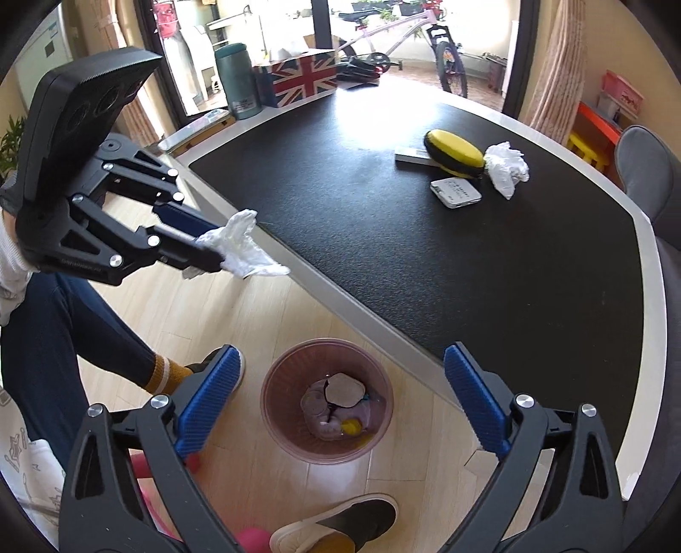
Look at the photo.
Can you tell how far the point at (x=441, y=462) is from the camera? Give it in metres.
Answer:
0.447
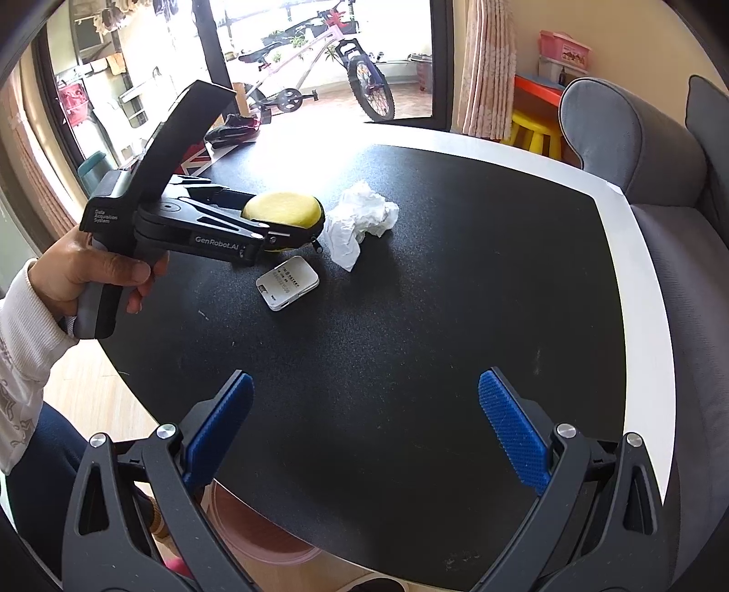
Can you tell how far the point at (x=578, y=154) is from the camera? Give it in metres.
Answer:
0.387
